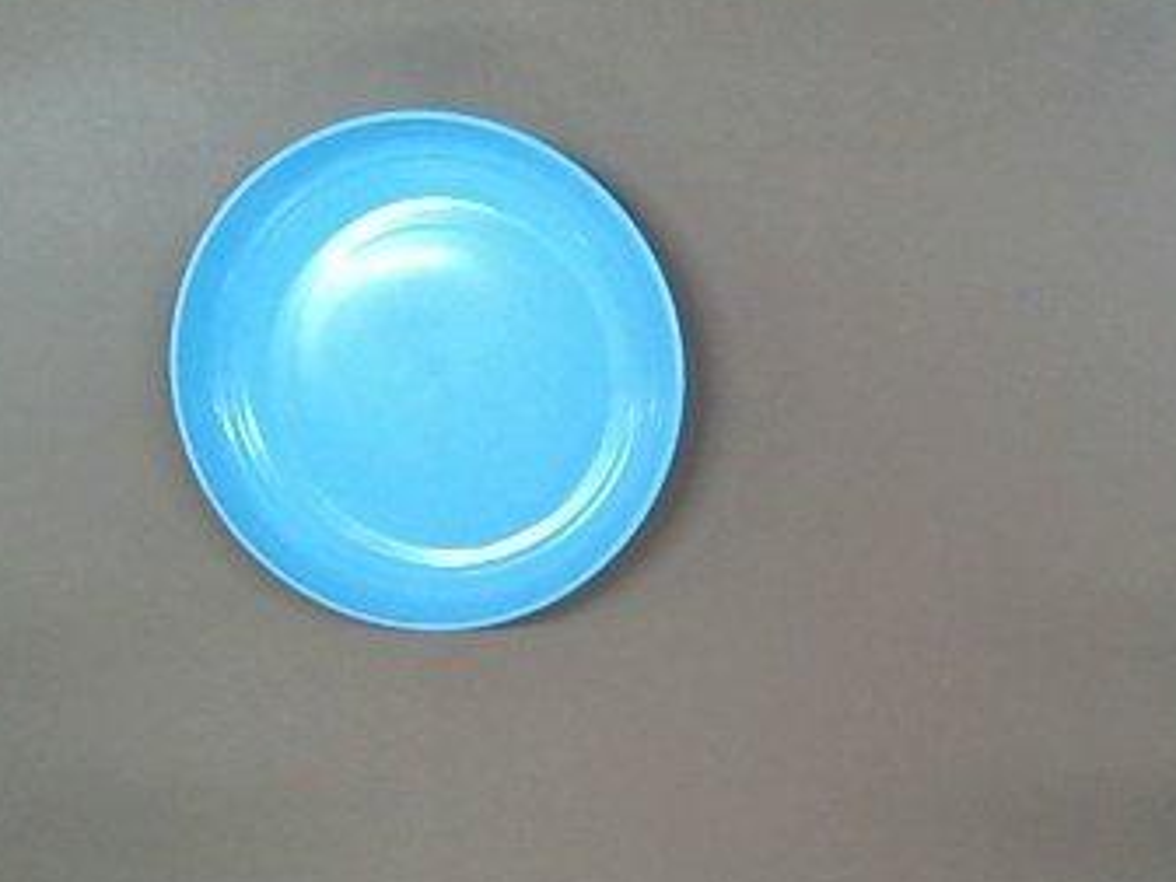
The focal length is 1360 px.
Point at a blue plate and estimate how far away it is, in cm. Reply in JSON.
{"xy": [428, 330], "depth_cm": 54.0}
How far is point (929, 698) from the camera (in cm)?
56.5
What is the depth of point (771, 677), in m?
0.566
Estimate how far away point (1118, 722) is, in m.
0.565
